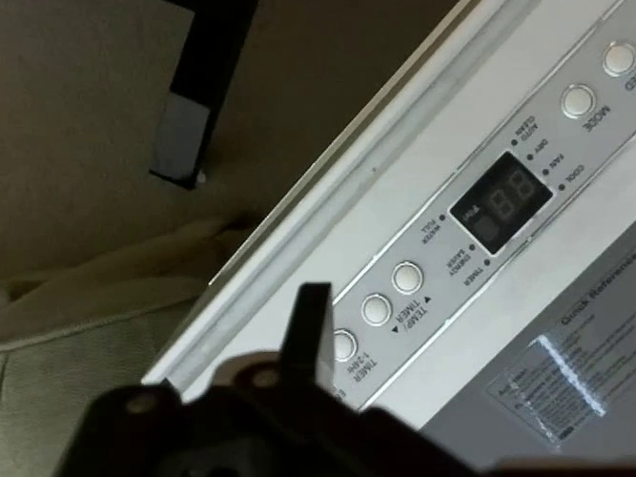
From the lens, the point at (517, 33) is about 31.2cm away.
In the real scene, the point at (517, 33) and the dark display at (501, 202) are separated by 7.8cm, point to point.
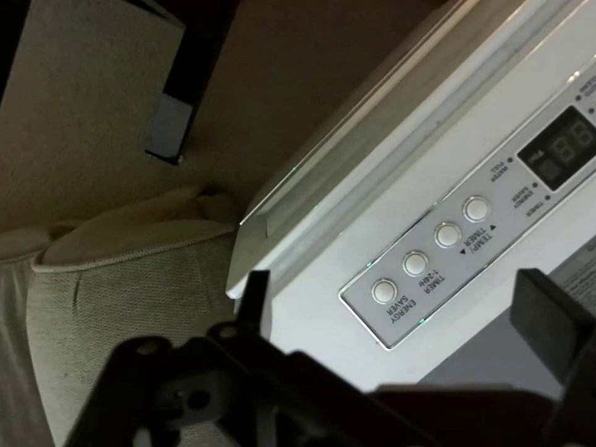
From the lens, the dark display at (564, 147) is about 25.5cm away.
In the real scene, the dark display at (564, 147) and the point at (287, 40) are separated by 90.3cm, point to point.
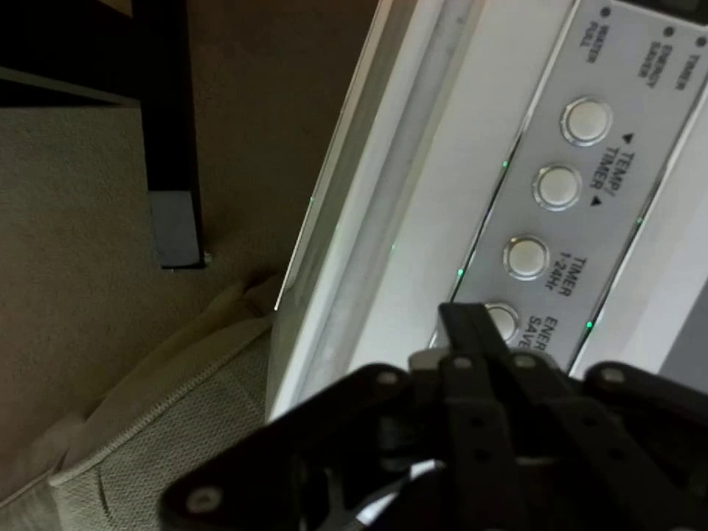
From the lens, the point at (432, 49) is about 19.6cm away.
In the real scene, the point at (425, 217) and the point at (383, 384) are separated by 9.0cm, point to point.
